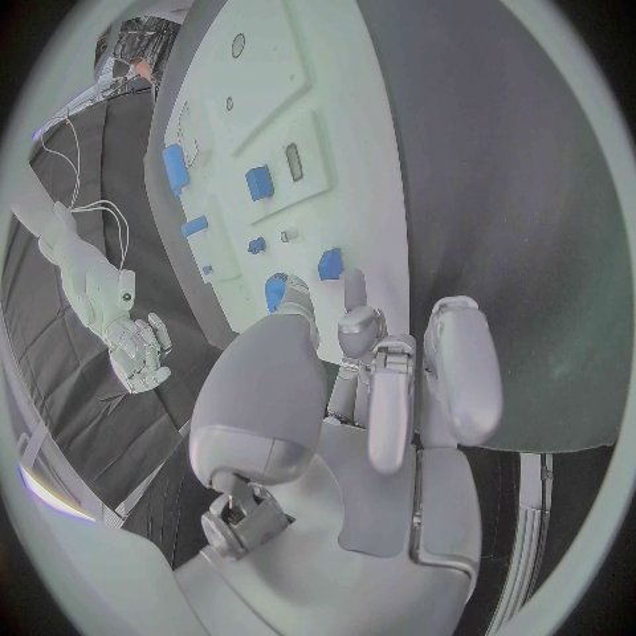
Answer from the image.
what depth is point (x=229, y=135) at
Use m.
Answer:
approx. 0.140 meters
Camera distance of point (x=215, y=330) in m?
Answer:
approx. 0.527 meters
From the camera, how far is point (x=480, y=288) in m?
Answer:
approx. 0.103 meters
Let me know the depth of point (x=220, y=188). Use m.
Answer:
approx. 0.195 meters
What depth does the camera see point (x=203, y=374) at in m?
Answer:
approx. 1.175 meters
